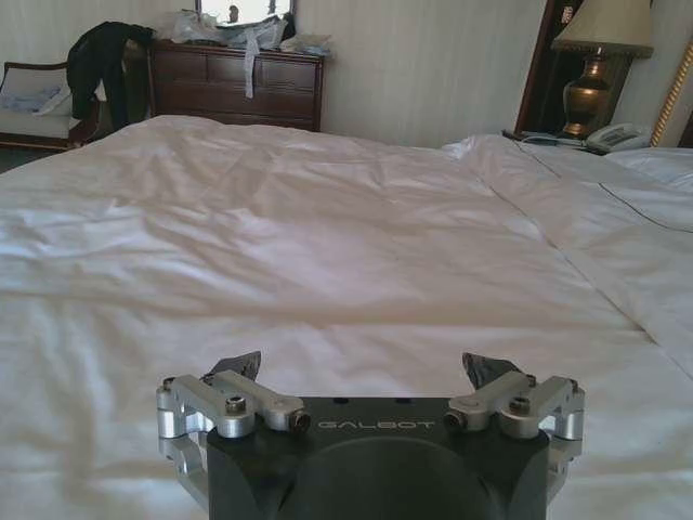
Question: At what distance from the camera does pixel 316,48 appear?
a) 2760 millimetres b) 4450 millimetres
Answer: a)

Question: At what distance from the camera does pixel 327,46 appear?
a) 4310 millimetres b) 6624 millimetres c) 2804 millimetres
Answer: c)

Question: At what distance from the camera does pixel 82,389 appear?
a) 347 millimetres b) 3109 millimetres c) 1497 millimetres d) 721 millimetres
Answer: a)

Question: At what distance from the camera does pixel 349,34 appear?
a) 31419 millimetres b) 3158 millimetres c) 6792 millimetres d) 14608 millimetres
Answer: b)

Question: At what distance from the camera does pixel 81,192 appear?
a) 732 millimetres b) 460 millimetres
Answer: a)

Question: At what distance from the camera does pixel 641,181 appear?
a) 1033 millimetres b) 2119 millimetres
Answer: a)

